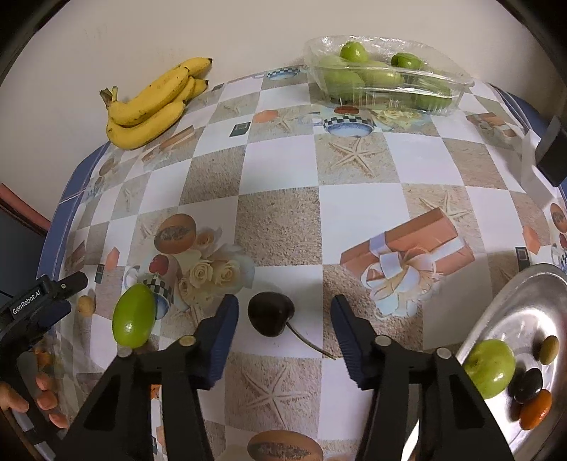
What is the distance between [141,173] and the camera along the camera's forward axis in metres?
0.24

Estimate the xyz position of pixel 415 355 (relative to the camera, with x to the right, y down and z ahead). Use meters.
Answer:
(0.053, 0.044, 0.067)

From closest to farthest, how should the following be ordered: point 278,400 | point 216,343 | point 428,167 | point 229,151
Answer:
1. point 216,343
2. point 278,400
3. point 428,167
4. point 229,151

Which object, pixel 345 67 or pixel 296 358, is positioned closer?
pixel 296 358

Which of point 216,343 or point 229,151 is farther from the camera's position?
point 229,151

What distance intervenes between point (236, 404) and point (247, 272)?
100 millimetres

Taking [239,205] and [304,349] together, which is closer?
[304,349]

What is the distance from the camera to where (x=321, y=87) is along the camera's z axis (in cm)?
18.7

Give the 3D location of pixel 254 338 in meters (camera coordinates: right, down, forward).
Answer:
(-0.019, 0.064, 0.137)

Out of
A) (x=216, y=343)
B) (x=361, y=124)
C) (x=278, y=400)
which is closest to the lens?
(x=216, y=343)

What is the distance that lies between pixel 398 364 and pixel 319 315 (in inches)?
2.93

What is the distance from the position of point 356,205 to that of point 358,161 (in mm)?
44

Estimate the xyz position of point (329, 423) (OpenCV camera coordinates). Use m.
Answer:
(0.030, 0.117, 0.104)

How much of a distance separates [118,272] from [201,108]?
26.1cm

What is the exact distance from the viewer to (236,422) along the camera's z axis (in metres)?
0.12

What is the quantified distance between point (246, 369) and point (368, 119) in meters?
0.25

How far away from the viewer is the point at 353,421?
10.0 centimetres

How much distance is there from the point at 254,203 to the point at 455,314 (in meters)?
0.17

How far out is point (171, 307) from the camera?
0.525 feet

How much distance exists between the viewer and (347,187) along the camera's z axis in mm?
159

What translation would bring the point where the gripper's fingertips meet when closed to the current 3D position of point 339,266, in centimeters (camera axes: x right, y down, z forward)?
(3.6, -2.1, 1.1)

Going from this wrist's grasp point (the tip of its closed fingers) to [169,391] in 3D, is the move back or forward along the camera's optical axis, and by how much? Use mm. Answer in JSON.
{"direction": "back", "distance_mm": 80}

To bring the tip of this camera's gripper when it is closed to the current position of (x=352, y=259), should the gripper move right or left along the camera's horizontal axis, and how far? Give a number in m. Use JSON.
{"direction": "right", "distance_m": 0.046}

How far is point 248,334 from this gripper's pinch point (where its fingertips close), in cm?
3.6

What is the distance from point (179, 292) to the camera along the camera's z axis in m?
0.16

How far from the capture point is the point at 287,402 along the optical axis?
11.6 centimetres

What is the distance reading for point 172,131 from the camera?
26.7 centimetres
